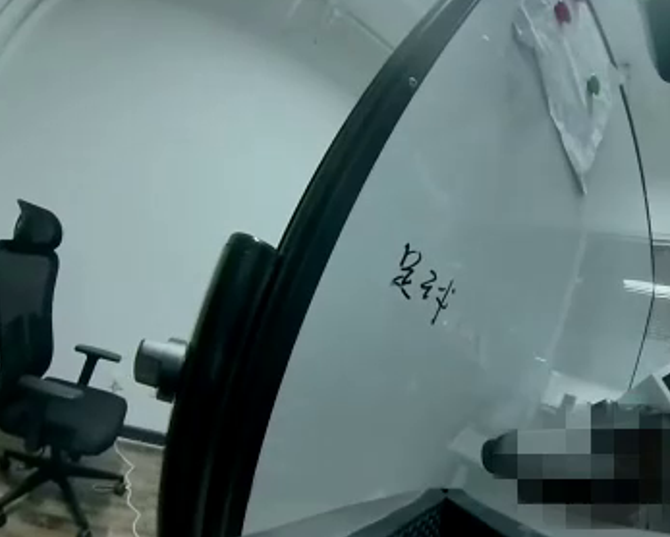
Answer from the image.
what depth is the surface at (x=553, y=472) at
0.116 m
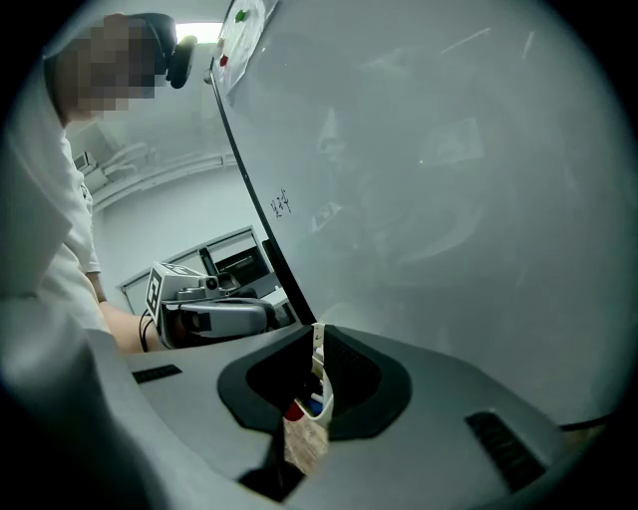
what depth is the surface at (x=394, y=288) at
0.116 m
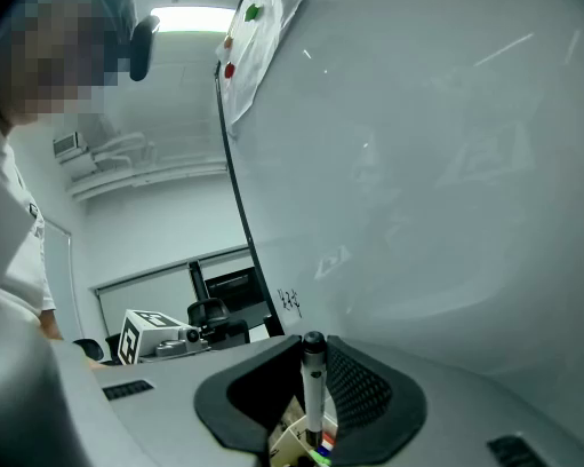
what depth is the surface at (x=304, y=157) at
0.115 m
